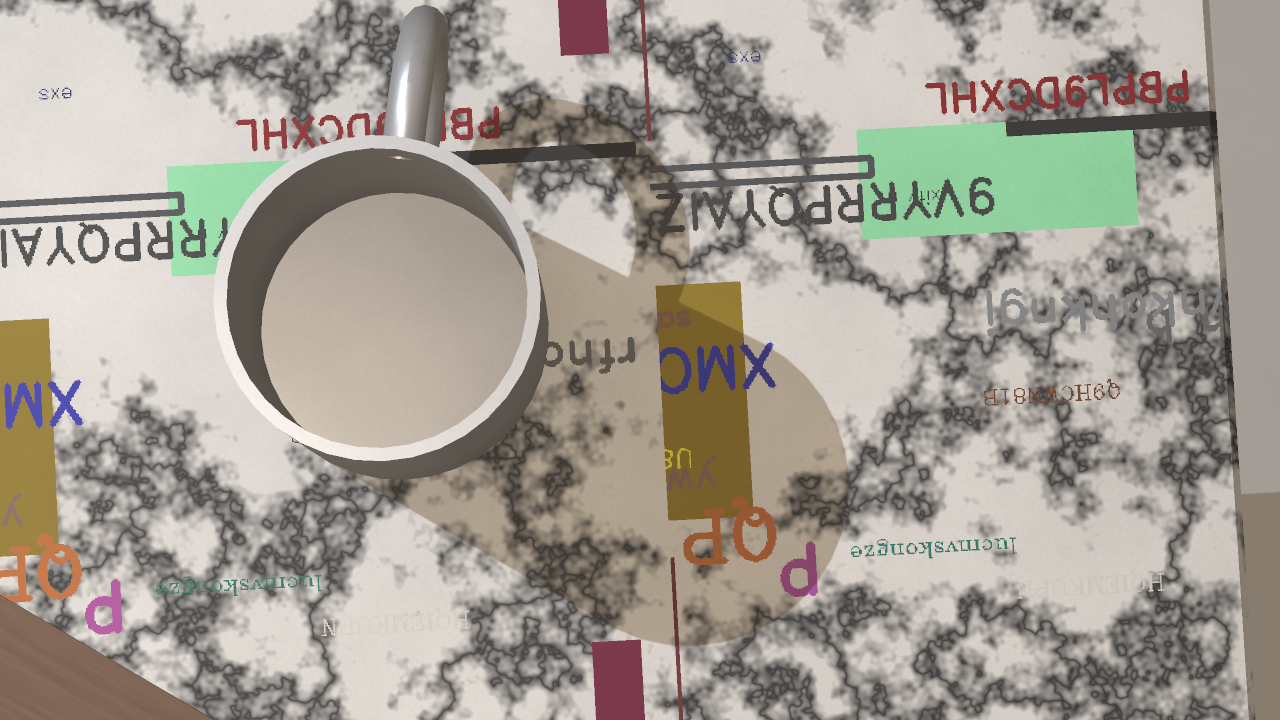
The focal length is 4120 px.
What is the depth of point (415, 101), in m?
0.950
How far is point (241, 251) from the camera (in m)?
0.948
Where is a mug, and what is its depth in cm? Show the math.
Pixel: (385, 290)
Endpoints: (215, 322), (513, 208)
Size in pixels = √((513 − 215)² + (322 − 208)²) = 319 px
Real size ≈ 7.2 cm
Depth = focal length × real size ÷ size in pixels = 4120 × 7.2 ÷ 319 = 93.0 cm
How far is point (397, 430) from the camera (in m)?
1.021
